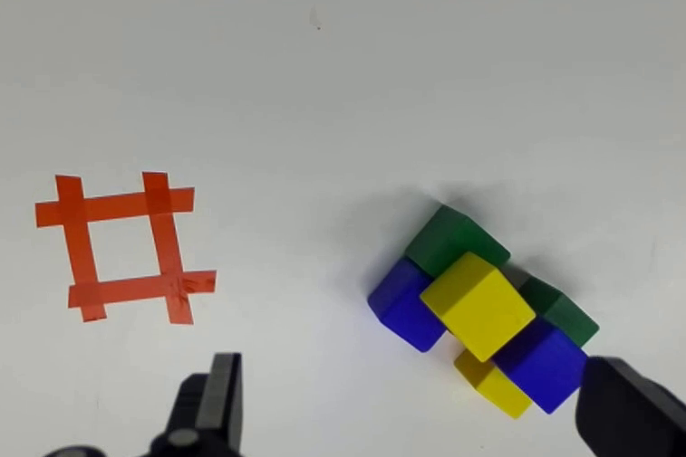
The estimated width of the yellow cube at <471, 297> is 6 centimeters.
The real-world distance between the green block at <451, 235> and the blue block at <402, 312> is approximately 7 centimeters.
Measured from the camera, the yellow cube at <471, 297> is 41 centimeters away.
